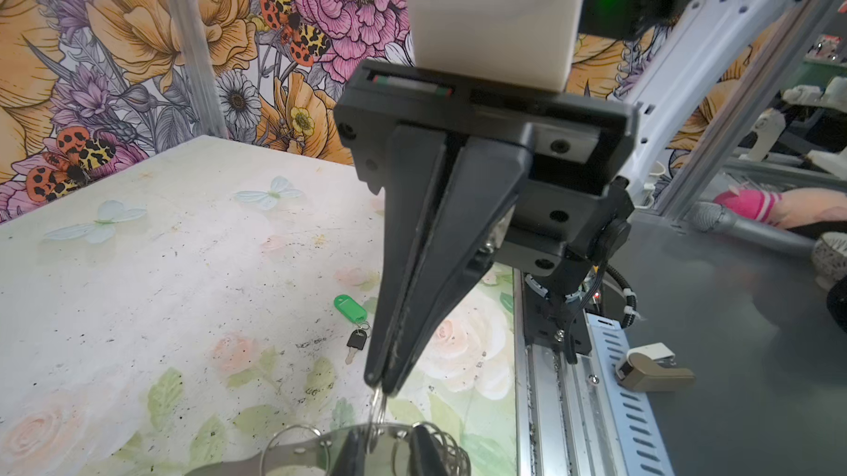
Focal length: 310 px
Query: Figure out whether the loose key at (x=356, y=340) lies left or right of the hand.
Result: Left.
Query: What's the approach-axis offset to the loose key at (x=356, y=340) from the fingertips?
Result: 21.1 cm.
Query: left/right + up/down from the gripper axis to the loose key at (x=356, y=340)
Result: Left: 3.8 cm / down: 13.1 cm.
